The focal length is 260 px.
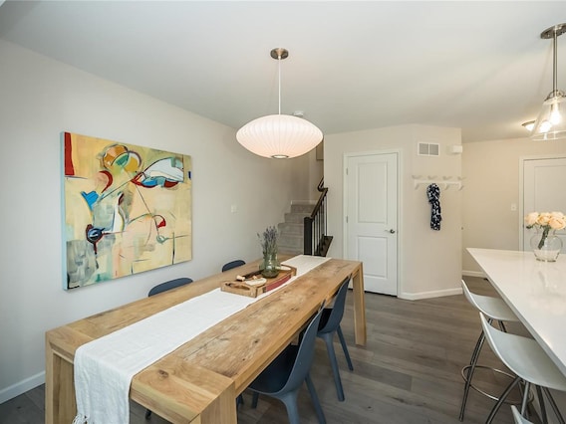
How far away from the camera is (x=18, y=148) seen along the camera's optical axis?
1.85 meters

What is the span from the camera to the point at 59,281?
2.05m

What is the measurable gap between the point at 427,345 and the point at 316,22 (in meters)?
2.76

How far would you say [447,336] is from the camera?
98.3 inches

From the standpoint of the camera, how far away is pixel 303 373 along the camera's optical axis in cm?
129

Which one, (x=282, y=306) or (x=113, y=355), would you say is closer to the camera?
(x=113, y=355)

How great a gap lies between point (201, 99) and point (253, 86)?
0.64 metres

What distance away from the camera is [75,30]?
1.68m

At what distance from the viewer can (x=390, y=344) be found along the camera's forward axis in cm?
239

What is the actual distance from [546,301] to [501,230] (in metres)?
3.75

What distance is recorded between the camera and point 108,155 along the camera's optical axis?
88.8 inches

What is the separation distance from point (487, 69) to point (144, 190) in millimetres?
3143

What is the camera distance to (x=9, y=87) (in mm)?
1825

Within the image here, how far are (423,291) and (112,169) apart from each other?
3.92 meters

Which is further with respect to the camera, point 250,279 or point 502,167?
point 502,167

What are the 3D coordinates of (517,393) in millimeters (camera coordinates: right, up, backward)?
(1657, -1279, -1750)

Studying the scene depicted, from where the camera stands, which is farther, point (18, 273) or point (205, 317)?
point (18, 273)

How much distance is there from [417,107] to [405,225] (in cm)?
153

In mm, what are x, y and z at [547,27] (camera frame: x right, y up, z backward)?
(1609, 1123, -1497)

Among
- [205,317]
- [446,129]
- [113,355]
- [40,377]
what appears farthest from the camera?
[446,129]

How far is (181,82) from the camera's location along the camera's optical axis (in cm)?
233

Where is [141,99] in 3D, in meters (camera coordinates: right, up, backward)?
(-1.36, 1.09, -2.57)

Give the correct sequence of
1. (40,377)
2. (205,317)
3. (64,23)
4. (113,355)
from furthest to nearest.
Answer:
(40,377) → (64,23) → (205,317) → (113,355)
